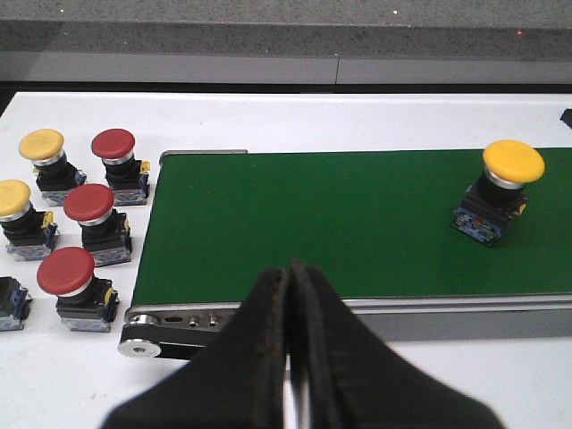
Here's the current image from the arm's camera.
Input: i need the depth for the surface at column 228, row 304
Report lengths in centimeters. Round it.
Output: About 30 cm.
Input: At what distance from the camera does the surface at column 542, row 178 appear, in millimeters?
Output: About 386 mm.
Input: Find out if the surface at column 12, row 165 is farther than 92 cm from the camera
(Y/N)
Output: N.
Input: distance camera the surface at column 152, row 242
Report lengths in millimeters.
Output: About 334 mm.
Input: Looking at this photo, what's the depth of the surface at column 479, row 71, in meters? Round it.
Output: About 0.56 m.
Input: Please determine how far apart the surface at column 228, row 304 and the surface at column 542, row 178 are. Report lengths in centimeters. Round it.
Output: About 29 cm.
